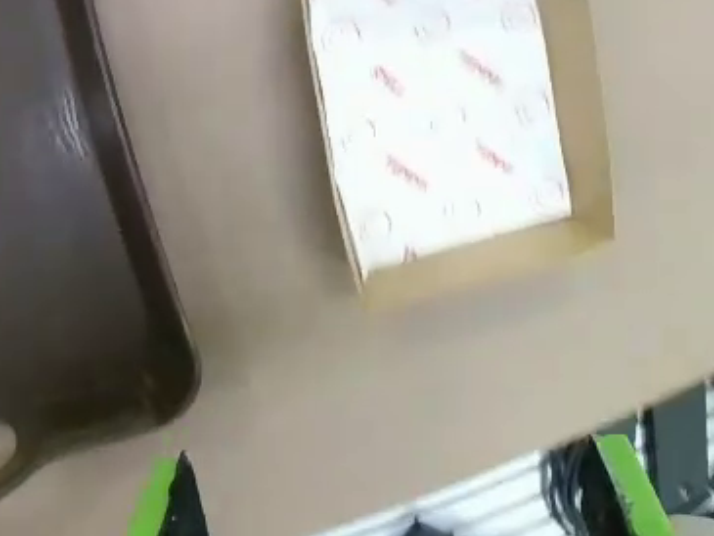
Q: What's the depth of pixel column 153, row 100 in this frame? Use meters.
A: 0.296 meters
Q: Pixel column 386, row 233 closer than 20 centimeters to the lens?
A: No
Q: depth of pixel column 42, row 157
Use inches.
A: 11.3 inches
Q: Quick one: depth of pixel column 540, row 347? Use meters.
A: 0.371 meters
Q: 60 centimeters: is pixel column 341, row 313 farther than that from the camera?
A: No
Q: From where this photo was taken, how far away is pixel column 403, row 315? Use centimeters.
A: 34.8 centimeters
